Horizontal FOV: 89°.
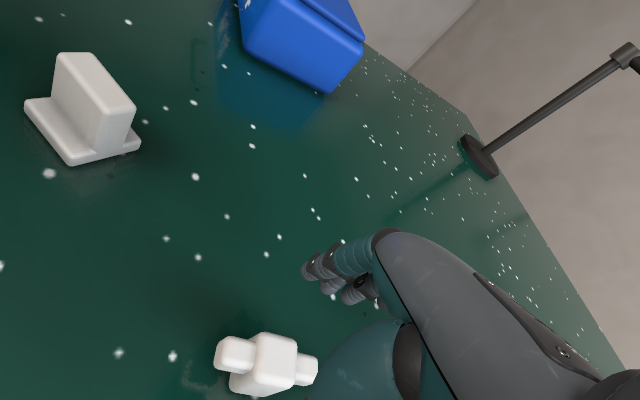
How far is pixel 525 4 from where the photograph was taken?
2585mm

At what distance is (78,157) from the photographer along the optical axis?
0.208 m

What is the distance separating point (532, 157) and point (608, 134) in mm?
420

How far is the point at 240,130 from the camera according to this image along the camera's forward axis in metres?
0.337

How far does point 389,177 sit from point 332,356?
1.341 feet

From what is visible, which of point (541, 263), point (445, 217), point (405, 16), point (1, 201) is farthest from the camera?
point (405, 16)

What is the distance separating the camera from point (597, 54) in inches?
84.04

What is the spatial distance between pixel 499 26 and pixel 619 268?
204.3cm

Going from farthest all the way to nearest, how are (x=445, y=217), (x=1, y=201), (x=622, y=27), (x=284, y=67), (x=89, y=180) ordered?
(x=622, y=27)
(x=445, y=217)
(x=284, y=67)
(x=89, y=180)
(x=1, y=201)

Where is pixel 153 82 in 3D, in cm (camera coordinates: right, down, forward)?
(-15.2, -10.7, 29.8)

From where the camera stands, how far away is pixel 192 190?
26.0 centimetres

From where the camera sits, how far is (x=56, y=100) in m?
0.213

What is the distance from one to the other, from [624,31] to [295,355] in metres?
2.909

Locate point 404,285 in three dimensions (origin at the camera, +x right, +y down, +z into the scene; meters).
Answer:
(0.027, 0.027, 0.104)

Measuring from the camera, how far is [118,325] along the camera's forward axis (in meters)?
0.182

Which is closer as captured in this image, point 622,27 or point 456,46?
point 622,27

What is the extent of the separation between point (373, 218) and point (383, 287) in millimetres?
290

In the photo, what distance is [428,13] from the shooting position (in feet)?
9.718

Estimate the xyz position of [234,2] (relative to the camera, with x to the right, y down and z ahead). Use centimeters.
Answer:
(-12.8, -29.5, 48.8)

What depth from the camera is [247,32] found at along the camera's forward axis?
1.354 ft

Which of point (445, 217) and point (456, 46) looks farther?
point (456, 46)

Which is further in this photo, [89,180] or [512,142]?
[512,142]

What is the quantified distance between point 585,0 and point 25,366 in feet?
10.602
